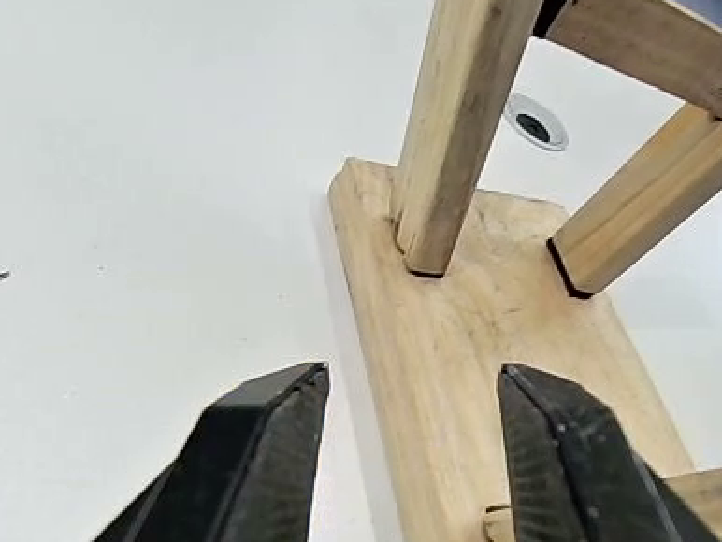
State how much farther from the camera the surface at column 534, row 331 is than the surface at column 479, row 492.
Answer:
70 millimeters
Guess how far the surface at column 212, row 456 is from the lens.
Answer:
65 millimeters
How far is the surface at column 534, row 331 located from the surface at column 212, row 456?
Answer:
194 millimeters
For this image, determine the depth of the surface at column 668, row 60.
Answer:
206 millimeters
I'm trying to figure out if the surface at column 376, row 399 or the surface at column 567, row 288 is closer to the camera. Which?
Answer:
The surface at column 376, row 399
